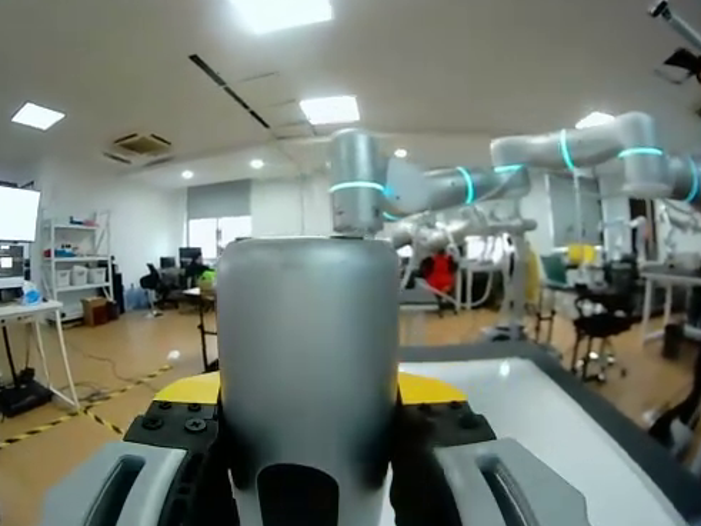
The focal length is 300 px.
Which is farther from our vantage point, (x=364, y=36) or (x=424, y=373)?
(x=364, y=36)

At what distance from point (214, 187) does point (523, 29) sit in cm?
538.8

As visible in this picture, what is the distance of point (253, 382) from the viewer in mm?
70

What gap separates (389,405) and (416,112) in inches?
144.85

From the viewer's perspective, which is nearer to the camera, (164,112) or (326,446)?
(326,446)

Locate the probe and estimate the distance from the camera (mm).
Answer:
[309,376], 69 mm

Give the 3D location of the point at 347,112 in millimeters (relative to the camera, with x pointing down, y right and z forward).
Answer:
(-1721, 1, 3171)

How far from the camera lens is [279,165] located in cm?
471.6

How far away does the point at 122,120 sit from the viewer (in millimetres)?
2423

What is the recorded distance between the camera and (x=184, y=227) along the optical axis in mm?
5305

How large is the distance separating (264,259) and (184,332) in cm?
399.2

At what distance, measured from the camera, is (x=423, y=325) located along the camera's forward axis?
1.591 metres

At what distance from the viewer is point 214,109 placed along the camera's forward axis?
2735 millimetres

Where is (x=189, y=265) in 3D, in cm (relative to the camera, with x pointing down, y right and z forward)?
(6.6, -276.6, 469.8)

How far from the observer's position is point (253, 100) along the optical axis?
271.0 cm

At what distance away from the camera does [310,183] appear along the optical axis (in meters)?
5.184

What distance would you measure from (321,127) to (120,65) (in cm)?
256.6

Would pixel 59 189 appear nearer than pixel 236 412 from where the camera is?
No
